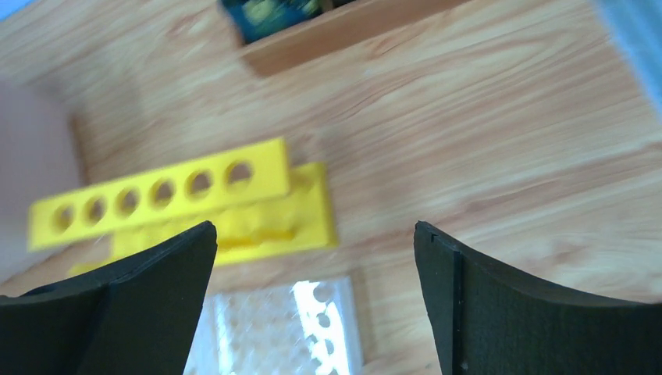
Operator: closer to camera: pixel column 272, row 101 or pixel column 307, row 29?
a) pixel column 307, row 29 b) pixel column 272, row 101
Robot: a)
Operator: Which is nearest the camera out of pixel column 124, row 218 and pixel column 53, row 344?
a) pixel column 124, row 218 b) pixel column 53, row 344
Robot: b)
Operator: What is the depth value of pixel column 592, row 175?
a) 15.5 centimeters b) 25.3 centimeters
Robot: b)
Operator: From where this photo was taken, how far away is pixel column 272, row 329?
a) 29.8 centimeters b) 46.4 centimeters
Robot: a)
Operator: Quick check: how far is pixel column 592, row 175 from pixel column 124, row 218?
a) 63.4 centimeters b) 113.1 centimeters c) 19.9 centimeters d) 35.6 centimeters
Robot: d)
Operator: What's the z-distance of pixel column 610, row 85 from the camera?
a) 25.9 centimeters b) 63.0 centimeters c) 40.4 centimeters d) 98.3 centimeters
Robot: a)
